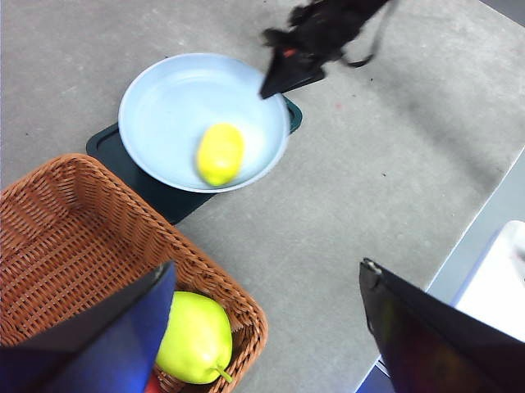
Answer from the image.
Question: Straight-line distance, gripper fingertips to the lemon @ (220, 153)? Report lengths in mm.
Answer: 326 mm

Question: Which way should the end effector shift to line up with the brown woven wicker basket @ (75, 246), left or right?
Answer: Left

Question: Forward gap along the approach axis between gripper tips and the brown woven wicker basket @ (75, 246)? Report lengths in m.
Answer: 0.249 m

